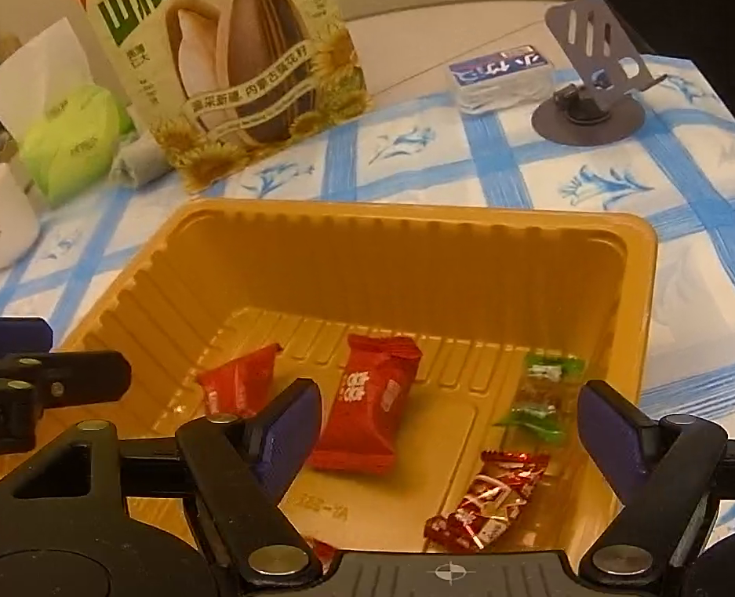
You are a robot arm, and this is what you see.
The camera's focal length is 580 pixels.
distance from camera to the spot at (279, 382)? 311 mm
how far is it the spot at (279, 382) to the spot at (162, 414) 75 mm
what is distance of the spot at (431, 147) to the camera 435 mm
